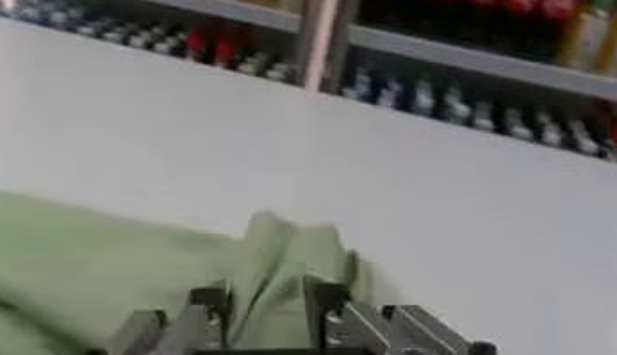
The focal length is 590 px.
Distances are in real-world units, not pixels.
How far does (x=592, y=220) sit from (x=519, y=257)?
0.364 ft

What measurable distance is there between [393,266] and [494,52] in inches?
38.83

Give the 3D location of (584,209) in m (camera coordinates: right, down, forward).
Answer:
(0.226, 0.026, 0.509)

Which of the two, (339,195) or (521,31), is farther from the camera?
(521,31)

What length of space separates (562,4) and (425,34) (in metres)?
0.266

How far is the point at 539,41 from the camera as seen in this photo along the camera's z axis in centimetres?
126.6

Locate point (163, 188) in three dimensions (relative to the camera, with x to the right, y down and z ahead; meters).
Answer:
(-0.102, 0.007, 0.408)

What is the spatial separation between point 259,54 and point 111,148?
108.8 cm

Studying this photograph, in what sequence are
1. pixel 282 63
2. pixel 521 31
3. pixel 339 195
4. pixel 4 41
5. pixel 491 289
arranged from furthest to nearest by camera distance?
pixel 282 63 → pixel 521 31 → pixel 4 41 → pixel 339 195 → pixel 491 289

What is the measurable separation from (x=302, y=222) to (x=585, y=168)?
1.068 ft

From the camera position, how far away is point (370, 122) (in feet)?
1.933

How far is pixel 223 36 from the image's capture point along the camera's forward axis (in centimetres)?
142.7

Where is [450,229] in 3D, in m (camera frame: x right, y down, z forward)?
(0.101, 0.037, 0.439)

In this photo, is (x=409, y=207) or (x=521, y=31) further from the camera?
(x=521, y=31)

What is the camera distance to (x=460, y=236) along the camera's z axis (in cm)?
43.2

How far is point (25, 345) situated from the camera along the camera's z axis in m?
0.263

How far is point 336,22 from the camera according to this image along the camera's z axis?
1262mm

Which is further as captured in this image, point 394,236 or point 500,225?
point 500,225

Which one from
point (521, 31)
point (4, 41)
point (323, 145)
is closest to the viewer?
point (323, 145)

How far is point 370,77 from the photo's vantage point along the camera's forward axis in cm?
149.4

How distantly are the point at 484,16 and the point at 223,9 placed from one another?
1.829ft

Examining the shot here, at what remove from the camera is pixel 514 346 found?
0.337 meters

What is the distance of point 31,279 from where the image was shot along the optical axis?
0.276 m
